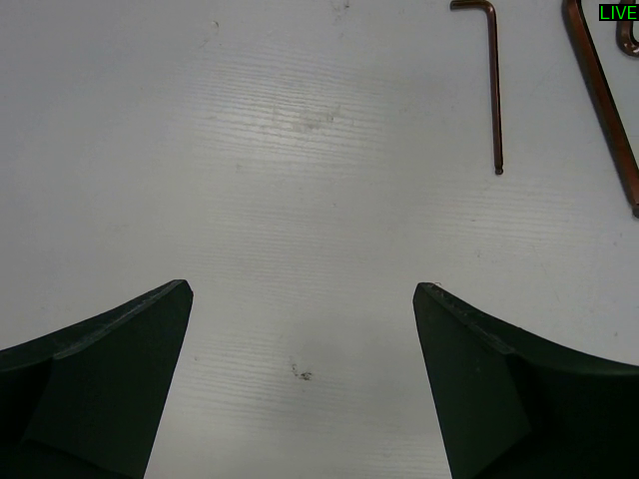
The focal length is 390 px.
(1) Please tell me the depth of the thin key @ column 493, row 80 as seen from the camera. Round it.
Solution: approximately 28 cm
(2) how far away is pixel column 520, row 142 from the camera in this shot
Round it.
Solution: approximately 28 cm
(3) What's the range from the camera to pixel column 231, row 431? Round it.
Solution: approximately 30 cm
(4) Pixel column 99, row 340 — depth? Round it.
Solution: approximately 9 cm
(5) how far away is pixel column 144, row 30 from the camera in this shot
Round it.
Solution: approximately 29 cm
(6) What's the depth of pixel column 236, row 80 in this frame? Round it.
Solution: approximately 28 cm
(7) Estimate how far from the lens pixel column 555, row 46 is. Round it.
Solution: approximately 28 cm
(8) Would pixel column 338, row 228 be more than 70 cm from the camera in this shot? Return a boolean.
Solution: false
